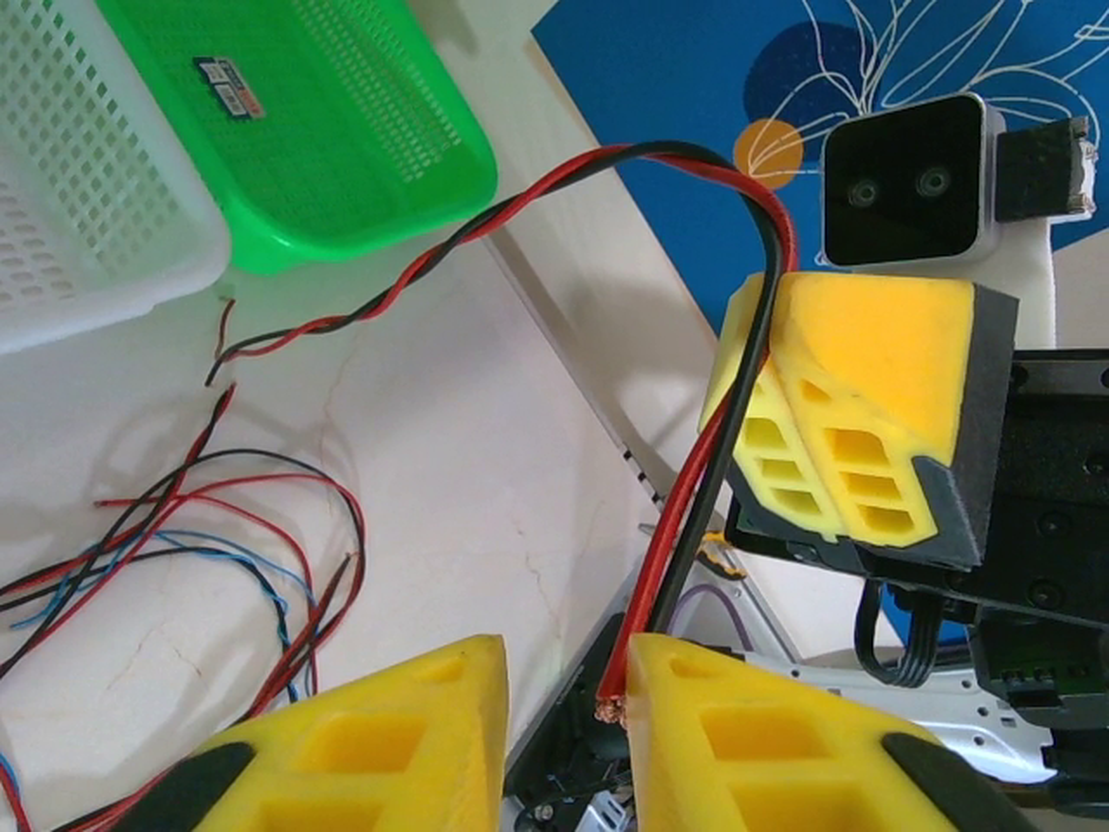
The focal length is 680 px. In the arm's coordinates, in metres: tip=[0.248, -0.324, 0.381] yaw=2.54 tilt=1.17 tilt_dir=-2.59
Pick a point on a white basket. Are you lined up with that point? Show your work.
White basket: at (113, 229)
Spot straight below the gripper: (42, 786)
Gap right in the image ≈ -0.069 m (measured in the arm's xy plane; from this camera angle, the point appears right of the landing spot)
Gap up in the image ≈ 0.281 m
Image right, in the arm's axes = (cos(yaw), sin(yaw)) = (cos(2.54), sin(2.54)) = (-0.824, 0.566)
Image up, in the arm's axes = (-sin(yaw), cos(yaw)) = (-0.566, -0.824)
Move = gap right × image right + gap up × image up = -0.069 × (-0.824, 0.566) + 0.281 × (-0.566, -0.824) = (-0.102, -0.271) m
New position = tip + move = (0.248, -0.324) + (-0.102, -0.271) = (0.146, -0.595) m
Length of the move = √((-0.102)² + (-0.271)²) = 0.290 m
Lined up (within 0.02 m)? 0.290 ≥ 0.02, so no
